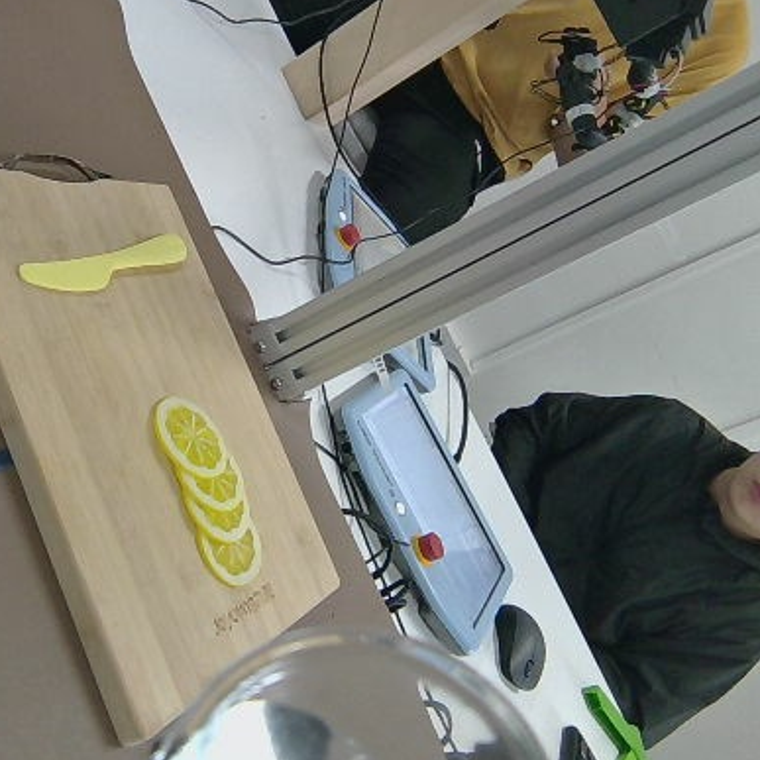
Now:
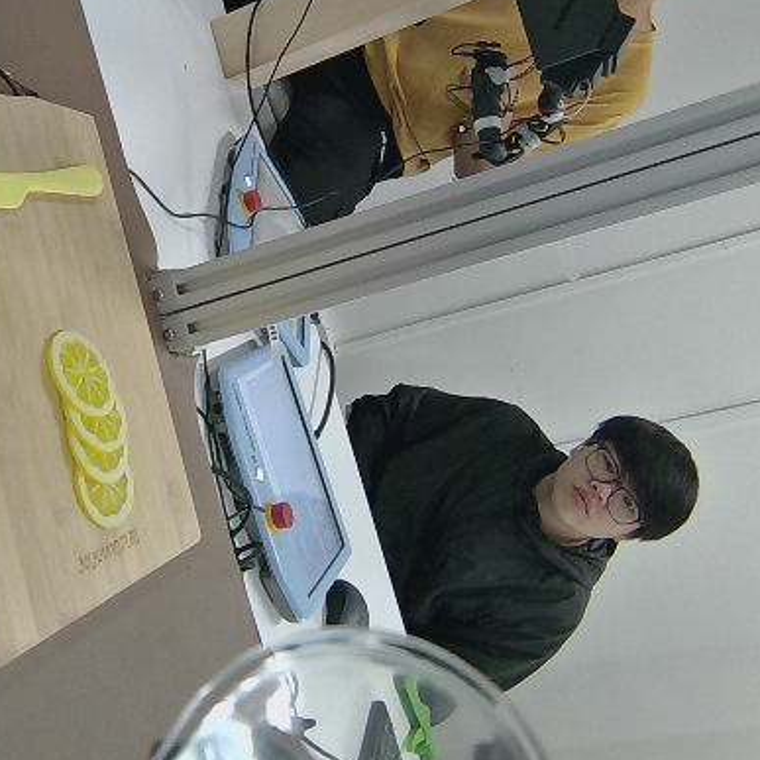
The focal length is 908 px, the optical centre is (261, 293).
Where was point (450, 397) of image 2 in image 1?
[602, 400]
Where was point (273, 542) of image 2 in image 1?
[426, 576]
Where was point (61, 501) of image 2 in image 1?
[188, 566]
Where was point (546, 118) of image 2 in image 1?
[641, 94]
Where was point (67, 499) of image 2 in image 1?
[194, 564]
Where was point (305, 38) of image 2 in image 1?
[376, 64]
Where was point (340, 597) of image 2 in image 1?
[510, 623]
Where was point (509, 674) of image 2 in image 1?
[714, 684]
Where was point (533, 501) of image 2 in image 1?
[710, 499]
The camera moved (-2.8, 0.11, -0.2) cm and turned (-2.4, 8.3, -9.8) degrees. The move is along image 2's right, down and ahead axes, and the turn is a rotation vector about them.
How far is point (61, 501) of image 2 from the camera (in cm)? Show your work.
In image 1: (188, 566)
Lens distortion: small
Without the rotation = (188, 566) rotated by (2.4, -8.3, 9.8) degrees = (12, 504)
Parallax in x = 12 − 61 = -49 px
Pixels from centre = 12 − 261 = -249 px
Depth = (focal length × move right − pixels from centre × move ahead) / parallax = (908 × (-2.8) − (-249) × (-0.2)) / (-49) = (-2542.4 − 49.8) / (-49) = -2592.2 / (-49) = 52.9 cm
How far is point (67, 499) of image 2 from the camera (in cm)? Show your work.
In image 1: (194, 564)
Lens distortion: small
Without the rotation = (194, 564) rotated by (2.4, -8.3, 9.8) degrees = (18, 503)
Parallax in x = 18 − 67 = -49 px
Pixels from centre = 18 − 261 = -243 px
Depth = (focal length × move right − pixels from centre × move ahead) / parallax = (908 × (-2.8) − (-243) × (-0.2)) / (-49) = (-2542.4 − 48.6) / (-49) = -2591 / (-49) = 52.9 cm
